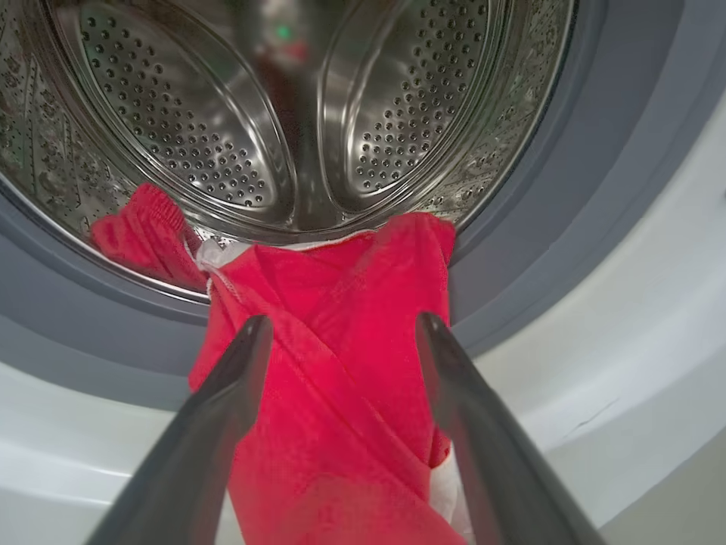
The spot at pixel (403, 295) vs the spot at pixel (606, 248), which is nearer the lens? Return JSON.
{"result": "spot at pixel (606, 248)"}
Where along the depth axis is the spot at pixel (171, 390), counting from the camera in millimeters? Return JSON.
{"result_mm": 186}
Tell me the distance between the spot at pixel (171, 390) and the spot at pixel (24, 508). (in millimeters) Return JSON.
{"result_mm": 141}
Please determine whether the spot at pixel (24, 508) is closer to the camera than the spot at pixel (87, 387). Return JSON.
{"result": false}
